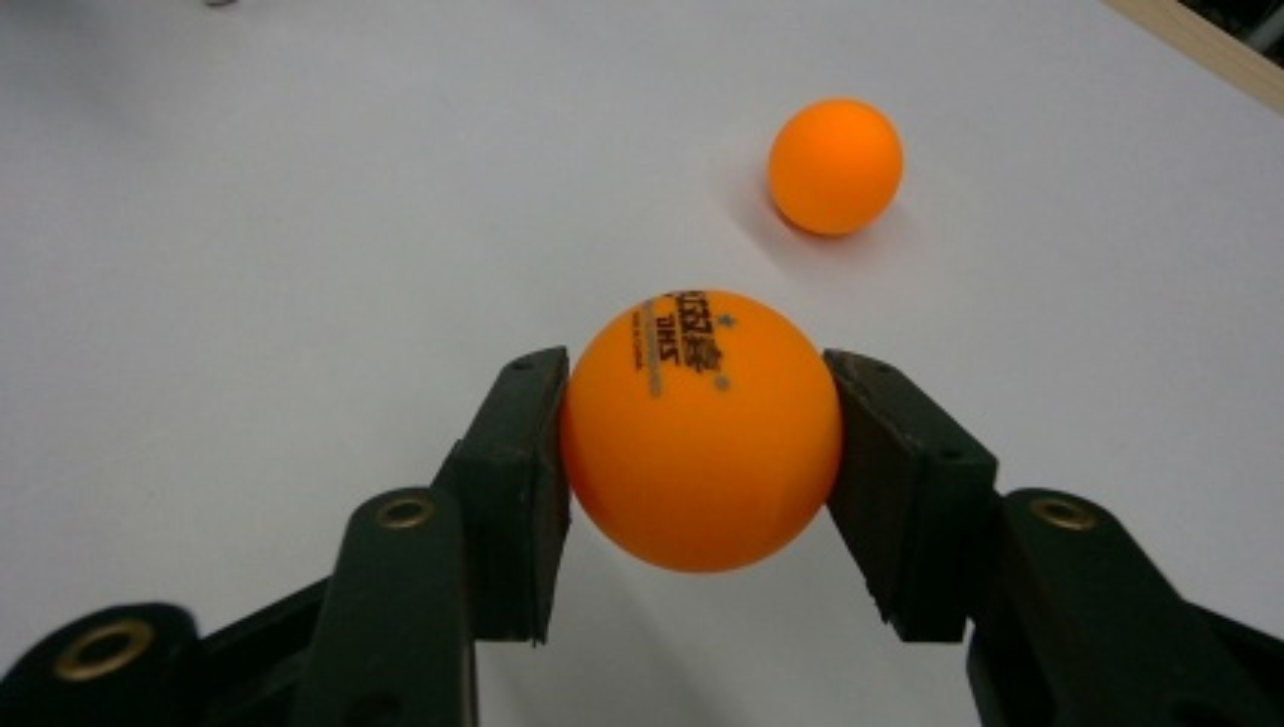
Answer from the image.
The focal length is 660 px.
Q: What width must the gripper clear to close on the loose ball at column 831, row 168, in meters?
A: Around 0.039 meters across.
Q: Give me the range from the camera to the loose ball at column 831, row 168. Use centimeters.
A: I'd say 18.8 centimeters.
